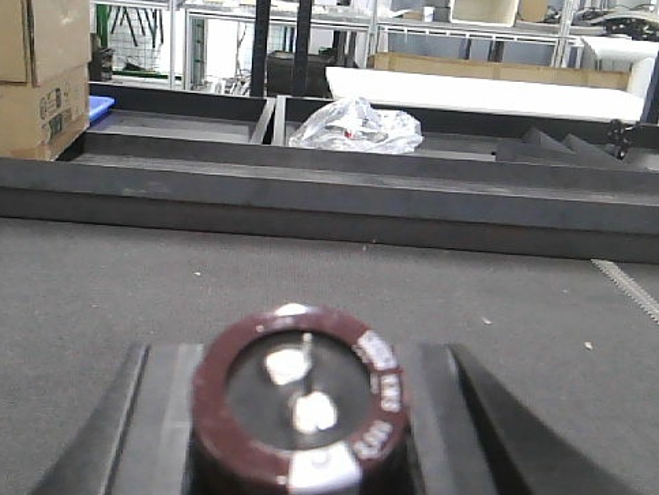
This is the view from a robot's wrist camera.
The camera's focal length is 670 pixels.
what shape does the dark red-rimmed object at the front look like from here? it looks round, like a circle with a dark red ring around it.
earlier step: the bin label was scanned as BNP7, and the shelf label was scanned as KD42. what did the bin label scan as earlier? the bin label scanned as BNP7.
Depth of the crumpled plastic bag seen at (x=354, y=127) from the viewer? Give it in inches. approximately 59.9 in
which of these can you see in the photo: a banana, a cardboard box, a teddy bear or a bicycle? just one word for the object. box
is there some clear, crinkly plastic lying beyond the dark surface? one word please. yes
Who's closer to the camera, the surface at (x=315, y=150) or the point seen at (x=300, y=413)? the point seen at (x=300, y=413)
